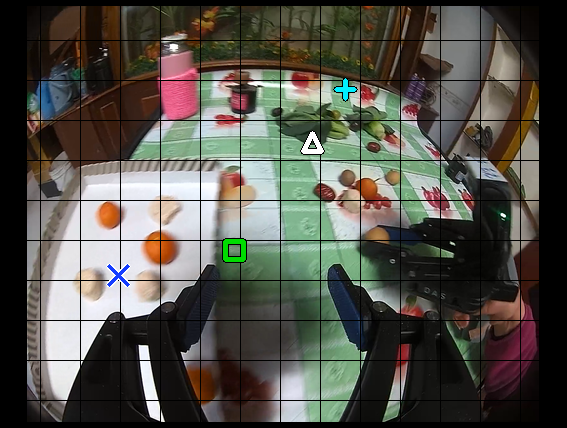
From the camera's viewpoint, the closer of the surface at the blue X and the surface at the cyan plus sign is the surface at the blue X.
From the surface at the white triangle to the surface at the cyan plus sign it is 0.311 m.
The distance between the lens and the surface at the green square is 0.191 m.
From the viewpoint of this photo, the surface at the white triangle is 0.318 m away.
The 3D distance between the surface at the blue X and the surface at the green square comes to 0.128 m.
